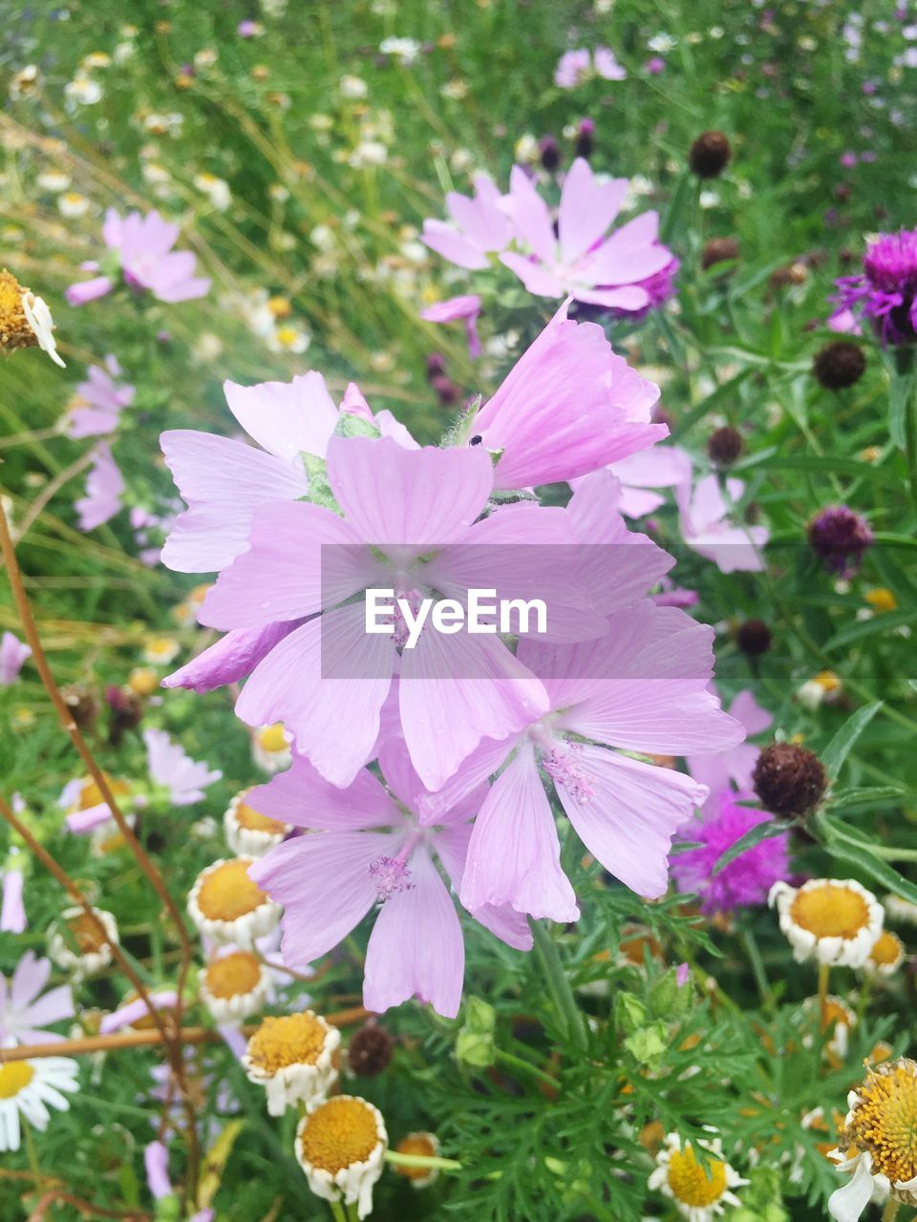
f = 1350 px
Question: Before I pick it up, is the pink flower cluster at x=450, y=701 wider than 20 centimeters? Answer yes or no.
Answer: no

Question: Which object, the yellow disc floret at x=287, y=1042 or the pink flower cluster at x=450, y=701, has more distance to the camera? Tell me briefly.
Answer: I think the yellow disc floret.

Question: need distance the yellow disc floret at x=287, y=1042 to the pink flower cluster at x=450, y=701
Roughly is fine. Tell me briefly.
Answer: They're about 11 centimeters apart.

